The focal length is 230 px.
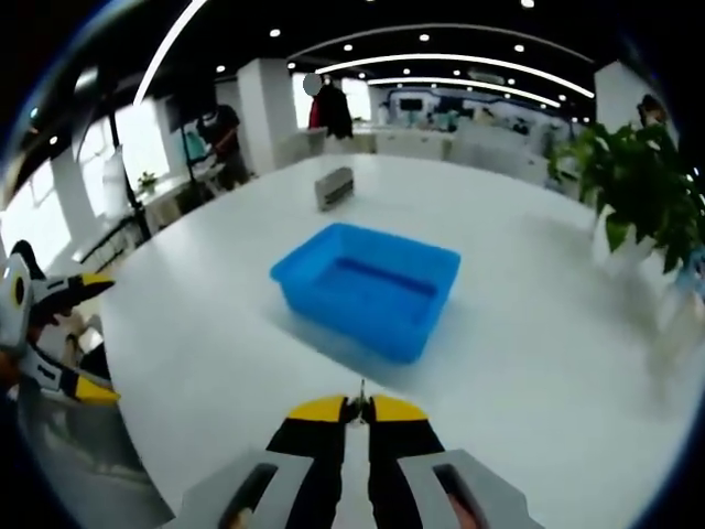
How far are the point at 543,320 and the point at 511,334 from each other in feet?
0.199

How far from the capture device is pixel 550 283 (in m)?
0.259

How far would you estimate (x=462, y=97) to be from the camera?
11.215 ft

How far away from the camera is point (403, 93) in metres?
4.056

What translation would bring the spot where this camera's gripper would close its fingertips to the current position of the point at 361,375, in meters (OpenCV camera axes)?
(0.001, 0.023, 0.071)

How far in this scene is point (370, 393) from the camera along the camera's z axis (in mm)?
181

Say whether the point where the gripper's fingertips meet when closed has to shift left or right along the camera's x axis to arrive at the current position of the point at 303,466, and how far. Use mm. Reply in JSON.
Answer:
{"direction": "left", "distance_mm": 18}

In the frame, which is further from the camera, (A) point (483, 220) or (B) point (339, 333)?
(A) point (483, 220)

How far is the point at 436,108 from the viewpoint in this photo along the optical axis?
3893 mm

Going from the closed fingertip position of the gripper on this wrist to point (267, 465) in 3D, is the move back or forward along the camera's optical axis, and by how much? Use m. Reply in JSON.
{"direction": "back", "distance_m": 0.079}

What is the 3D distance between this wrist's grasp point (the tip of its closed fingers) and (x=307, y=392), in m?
0.084

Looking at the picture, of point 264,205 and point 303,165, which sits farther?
point 303,165

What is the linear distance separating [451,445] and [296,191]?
0.656m

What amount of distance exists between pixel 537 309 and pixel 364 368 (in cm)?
22.8

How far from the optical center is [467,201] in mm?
487

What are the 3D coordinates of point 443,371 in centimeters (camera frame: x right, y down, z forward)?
(7.9, 8.3, 19.0)

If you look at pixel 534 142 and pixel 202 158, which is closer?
pixel 202 158

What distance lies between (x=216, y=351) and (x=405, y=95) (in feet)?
19.553

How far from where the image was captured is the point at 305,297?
22.7 cm

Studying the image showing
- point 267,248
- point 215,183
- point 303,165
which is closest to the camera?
point 267,248

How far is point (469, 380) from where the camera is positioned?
17.9cm

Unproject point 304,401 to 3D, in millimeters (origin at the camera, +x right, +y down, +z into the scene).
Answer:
(-44, 104, 179)

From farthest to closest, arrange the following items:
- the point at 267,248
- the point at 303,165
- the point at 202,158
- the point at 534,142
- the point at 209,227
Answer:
1. the point at 534,142
2. the point at 202,158
3. the point at 303,165
4. the point at 209,227
5. the point at 267,248

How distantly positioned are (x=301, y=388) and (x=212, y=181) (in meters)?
2.442

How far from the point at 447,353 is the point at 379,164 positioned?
775 mm

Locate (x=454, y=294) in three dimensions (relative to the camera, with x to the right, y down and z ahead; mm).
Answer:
(119, 17, 263)

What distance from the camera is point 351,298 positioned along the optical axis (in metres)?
0.268
